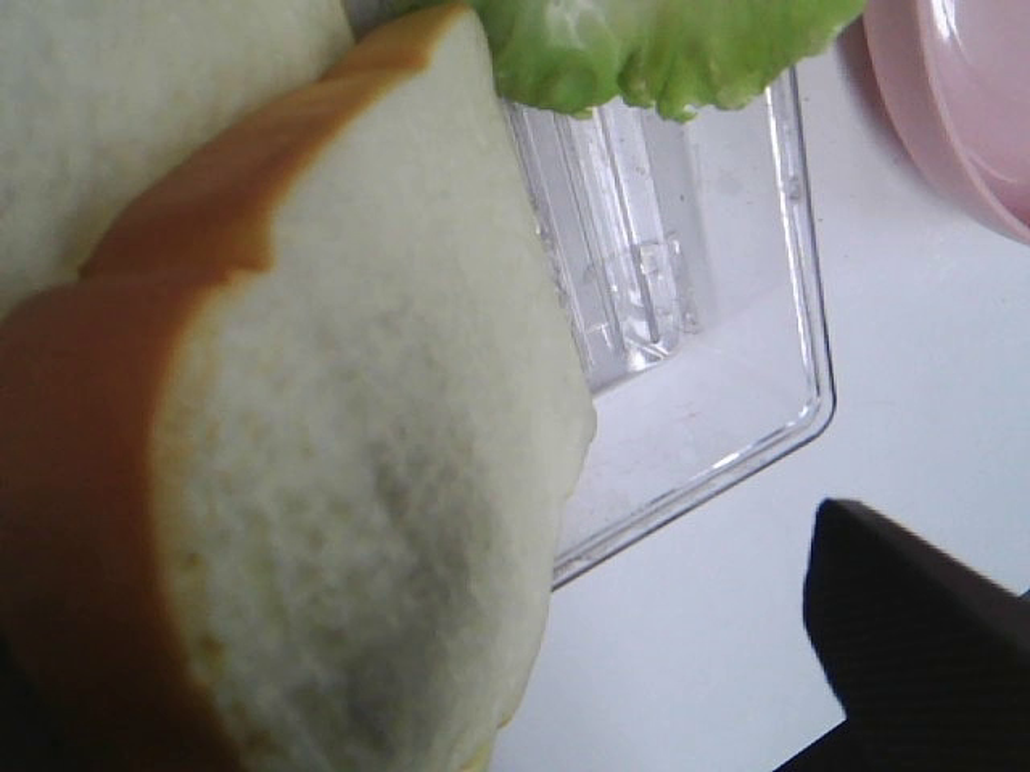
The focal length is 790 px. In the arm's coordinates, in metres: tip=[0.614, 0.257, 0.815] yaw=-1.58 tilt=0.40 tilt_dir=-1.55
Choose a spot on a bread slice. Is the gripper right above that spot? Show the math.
Bread slice: pixel (116, 87)
Where the gripper would land: (371, 369)
Gap right in the image ≈ -0.045 m
Gap up in the image ≈ 0.068 m
Image right, in the arm's axes = (cos(yaw), sin(yaw)) = (cos(-1.58), sin(-1.58)) = (-0.009, -1.000)
Image up, in the arm's axes = (-sin(yaw), cos(yaw)) = (1.000, -0.009)
Move = gap right × image right + gap up × image up = -0.045 × (-0.009, -1.000) + 0.068 × (1.000, -0.009) = (0.068, 0.044) m
Target = tip + move = (0.614, 0.257) + (0.068, 0.044) = (0.682, 0.301) m
Length of the move = √(0.068² + 0.044²) = 0.081 m
Lined up (within 0.02 m)? 0.081 ≥ 0.02, so no
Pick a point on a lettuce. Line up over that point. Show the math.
Lettuce: pixel (673, 57)
Where the gripper would land: (371, 369)
Gap right in the image ≈ 0.061 m
Gap up in the image ≈ 0.073 m
Image right, in the arm's axes = (cos(yaw), sin(yaw)) = (cos(-1.58), sin(-1.58)) = (-0.009, -1.000)
Image up, in the arm's axes = (-sin(yaw), cos(yaw)) = (1.000, -0.009)
Move = gap right × image right + gap up × image up = 0.061 × (-0.009, -1.000) + 0.073 × (1.000, -0.009) = (0.072, -0.062) m
Target = tip + move = (0.614, 0.257) + (0.072, -0.062) = (0.686, 0.195) m
Length of the move = √(0.072² + (-0.062)²) = 0.095 m
Already lined up (within 0.02 m)? 0.095 ≥ 0.02, so no
